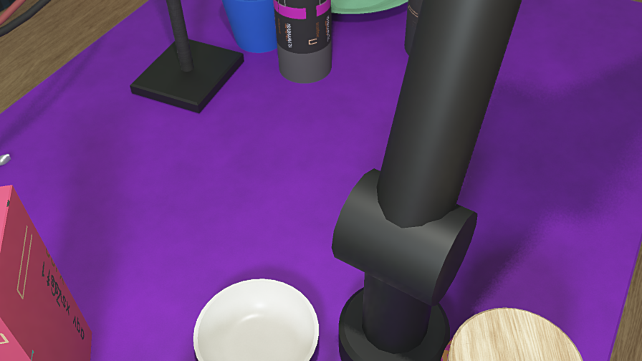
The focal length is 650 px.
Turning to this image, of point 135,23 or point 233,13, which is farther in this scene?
point 135,23

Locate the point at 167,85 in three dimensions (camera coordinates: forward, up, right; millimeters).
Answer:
(703, 102, -165)

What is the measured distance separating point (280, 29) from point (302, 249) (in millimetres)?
249

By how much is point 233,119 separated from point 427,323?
1.071 ft

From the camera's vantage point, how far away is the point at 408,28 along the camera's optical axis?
0.734m

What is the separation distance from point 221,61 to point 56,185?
0.224 meters

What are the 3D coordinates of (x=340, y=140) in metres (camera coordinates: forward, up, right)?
(0.660, 0.040, 0.020)

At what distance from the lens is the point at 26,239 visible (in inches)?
15.73

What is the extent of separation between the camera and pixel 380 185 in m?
0.379

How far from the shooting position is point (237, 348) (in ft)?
1.640

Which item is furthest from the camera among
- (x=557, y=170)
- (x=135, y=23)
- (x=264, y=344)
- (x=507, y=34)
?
(x=135, y=23)

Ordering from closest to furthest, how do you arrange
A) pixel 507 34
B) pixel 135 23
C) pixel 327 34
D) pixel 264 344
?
pixel 507 34 → pixel 264 344 → pixel 327 34 → pixel 135 23

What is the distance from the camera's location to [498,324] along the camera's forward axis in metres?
0.384

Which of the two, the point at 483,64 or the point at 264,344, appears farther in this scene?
the point at 264,344

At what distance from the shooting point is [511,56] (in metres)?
0.749

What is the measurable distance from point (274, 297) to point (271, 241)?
6.9 centimetres

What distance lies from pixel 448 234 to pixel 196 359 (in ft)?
0.785

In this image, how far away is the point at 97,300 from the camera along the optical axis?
0.537 m

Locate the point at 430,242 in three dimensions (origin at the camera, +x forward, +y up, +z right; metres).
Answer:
(0.364, -0.034, 0.061)

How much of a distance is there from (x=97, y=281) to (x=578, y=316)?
1.292 feet

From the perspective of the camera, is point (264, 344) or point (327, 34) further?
point (327, 34)

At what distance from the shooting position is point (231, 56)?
73.5 centimetres

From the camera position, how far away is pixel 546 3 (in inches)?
32.42
